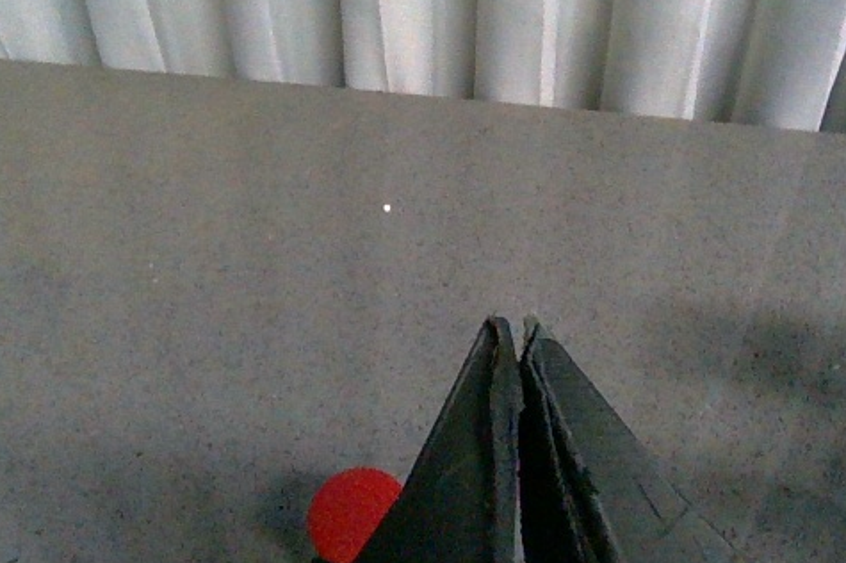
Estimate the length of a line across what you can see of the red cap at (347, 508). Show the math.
Physical span ≈ 3.6 cm
Edges: (317, 552), (375, 469)
Apparent span = √((375 − 317)² + (552 − 469)²) = 101 px
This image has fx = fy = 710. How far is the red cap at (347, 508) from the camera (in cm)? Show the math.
Distance = focal length × physical span / apparent span = 710 × 3.6 / 101 = 25.3 cm
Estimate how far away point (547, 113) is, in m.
0.720
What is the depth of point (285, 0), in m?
0.709
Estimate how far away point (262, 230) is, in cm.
53.2
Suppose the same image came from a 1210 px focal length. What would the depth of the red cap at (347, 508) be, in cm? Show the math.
Distance = focal length × physical span / apparent span = 1210 × 3.6 / 101 = 43.1 cm
